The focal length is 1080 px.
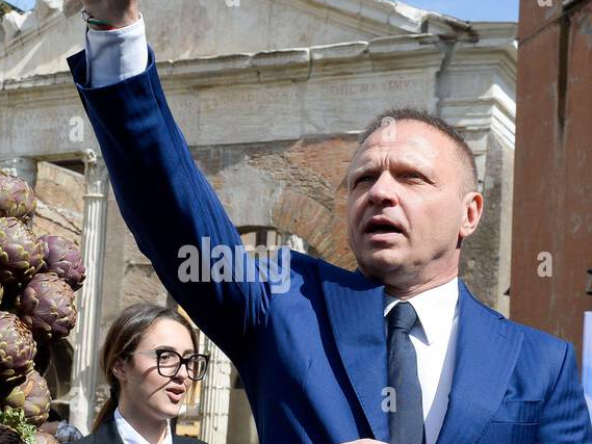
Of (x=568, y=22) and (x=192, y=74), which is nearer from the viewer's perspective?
(x=568, y=22)

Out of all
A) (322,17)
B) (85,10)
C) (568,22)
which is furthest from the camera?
(322,17)

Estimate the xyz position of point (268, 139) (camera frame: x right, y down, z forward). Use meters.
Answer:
(-0.45, -1.34, 17.93)

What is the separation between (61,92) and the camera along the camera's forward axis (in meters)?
19.8

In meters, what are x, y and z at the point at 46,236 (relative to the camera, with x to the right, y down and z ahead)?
(-0.78, 0.04, 3.32)

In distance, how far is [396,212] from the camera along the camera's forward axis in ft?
6.22

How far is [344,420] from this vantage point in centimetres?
179

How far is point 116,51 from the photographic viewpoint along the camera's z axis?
173 centimetres

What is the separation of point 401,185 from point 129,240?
678 inches

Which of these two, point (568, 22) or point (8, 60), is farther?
point (8, 60)

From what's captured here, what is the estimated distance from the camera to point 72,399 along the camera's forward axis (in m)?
18.3

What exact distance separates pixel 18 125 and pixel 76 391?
535 cm

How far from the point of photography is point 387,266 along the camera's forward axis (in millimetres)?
1920

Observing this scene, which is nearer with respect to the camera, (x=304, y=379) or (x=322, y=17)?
(x=304, y=379)

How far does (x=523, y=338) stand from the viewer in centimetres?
196

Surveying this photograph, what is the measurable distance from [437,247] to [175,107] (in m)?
17.1

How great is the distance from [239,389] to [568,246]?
492 inches

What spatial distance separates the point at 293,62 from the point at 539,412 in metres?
16.2

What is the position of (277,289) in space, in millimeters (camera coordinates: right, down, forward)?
(-34, 123, 1963)

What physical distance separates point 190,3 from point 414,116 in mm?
17764

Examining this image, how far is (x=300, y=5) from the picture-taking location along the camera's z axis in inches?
723

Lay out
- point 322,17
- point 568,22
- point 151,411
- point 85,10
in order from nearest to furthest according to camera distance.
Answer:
1. point 85,10
2. point 151,411
3. point 568,22
4. point 322,17

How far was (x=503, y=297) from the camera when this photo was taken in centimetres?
1538
